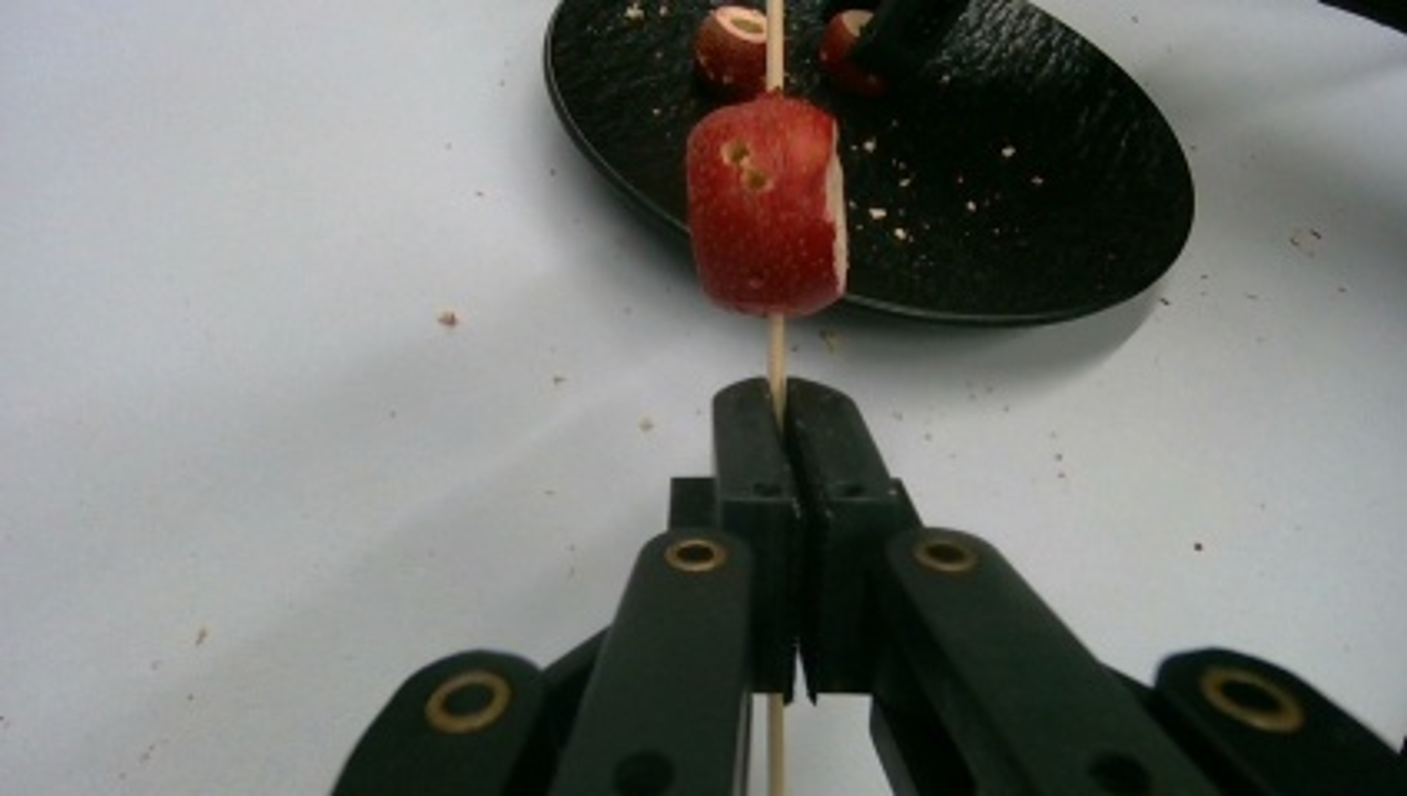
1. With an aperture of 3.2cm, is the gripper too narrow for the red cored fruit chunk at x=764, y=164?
No
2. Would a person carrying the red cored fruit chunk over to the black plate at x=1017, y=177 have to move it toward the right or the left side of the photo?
right
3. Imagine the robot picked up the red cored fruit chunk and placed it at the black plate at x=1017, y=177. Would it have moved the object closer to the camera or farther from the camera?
farther
